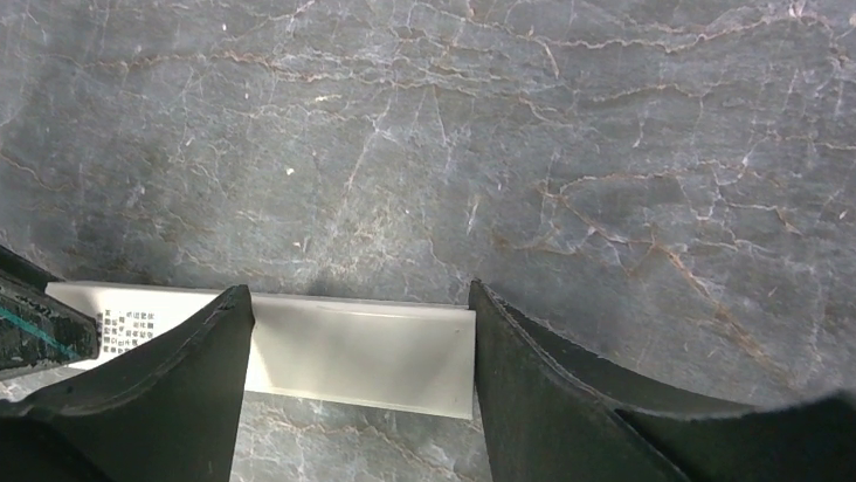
(1) How distant is the white strip from the gripper fingertips (cm)?
Solution: 1.8cm
